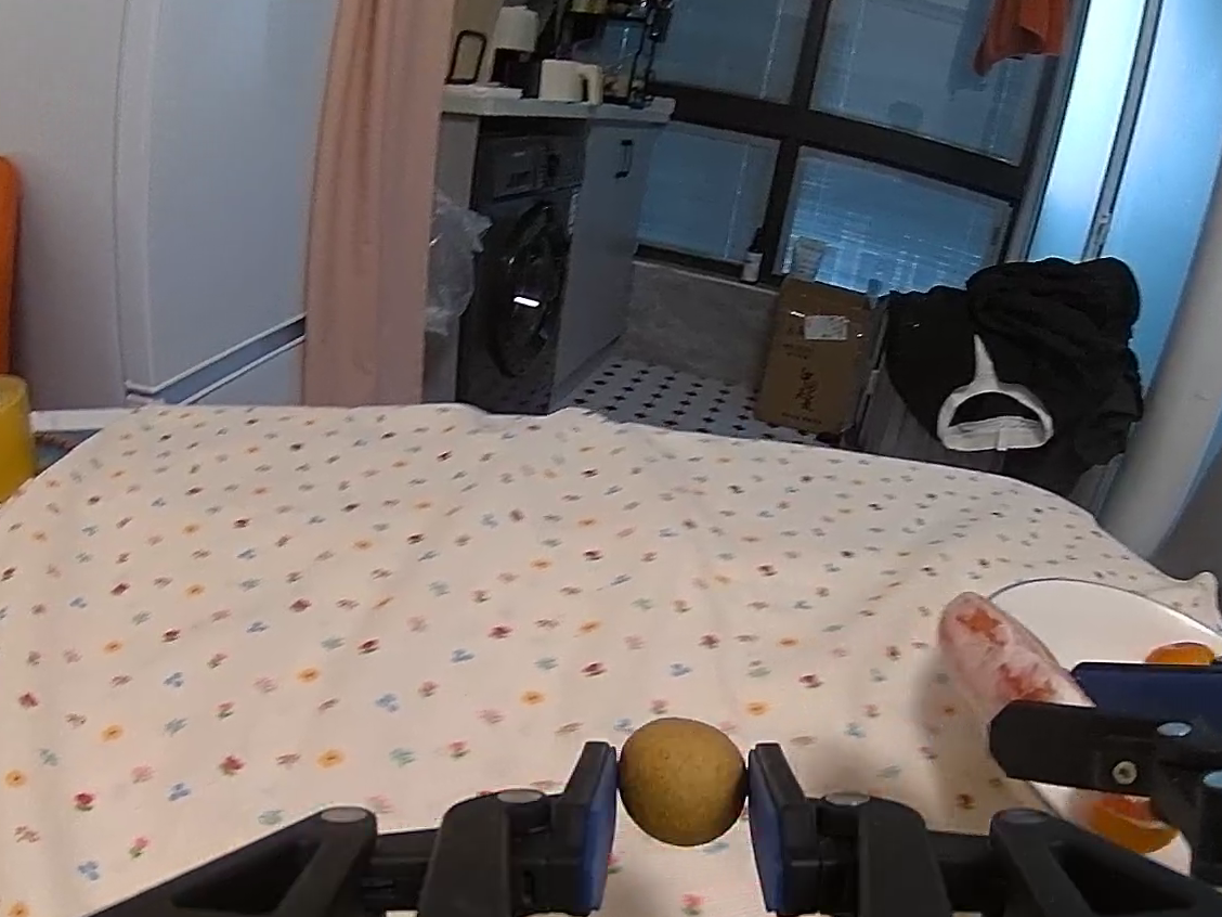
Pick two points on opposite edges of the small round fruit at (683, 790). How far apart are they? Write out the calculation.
True span ≈ 2.5 cm
Opposite edges: (683, 719), (683, 847)
Apparent span = 847 − 719 = 128 px
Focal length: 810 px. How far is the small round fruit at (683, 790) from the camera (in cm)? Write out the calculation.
Depth = focal length × true span / apparent span = 810 × 2.5 / 128 = 15.8 cm
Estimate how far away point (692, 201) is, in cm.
262.4
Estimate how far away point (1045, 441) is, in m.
1.133
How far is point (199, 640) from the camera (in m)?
0.272
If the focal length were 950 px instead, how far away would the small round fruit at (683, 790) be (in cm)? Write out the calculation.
Depth = focal length × true span / apparent span = 950 × 2.5 / 128 = 18.6 cm
